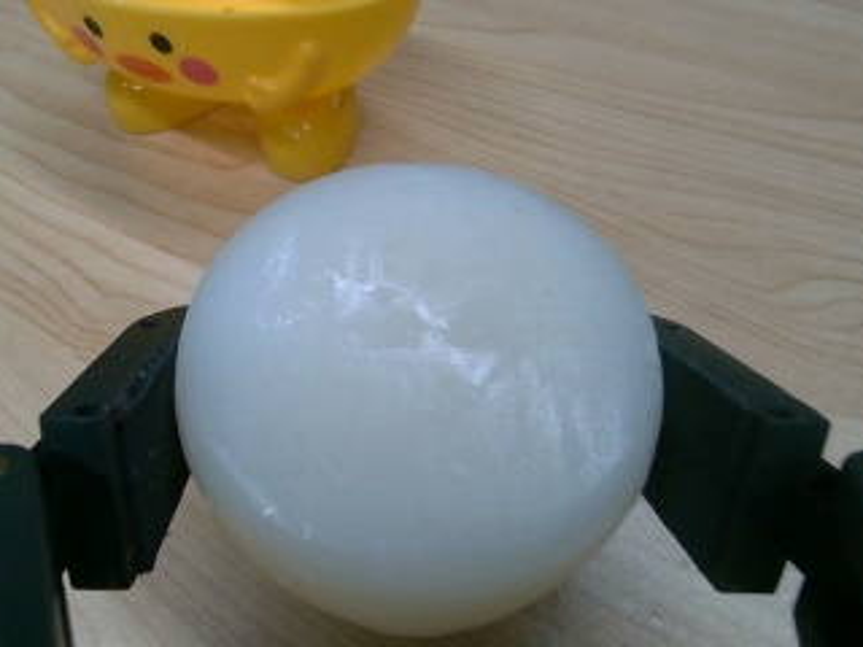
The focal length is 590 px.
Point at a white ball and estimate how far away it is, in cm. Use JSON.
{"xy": [419, 394], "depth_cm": 6.8}
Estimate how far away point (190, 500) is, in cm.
13.0
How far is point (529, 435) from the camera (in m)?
0.067
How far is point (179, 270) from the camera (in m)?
0.165
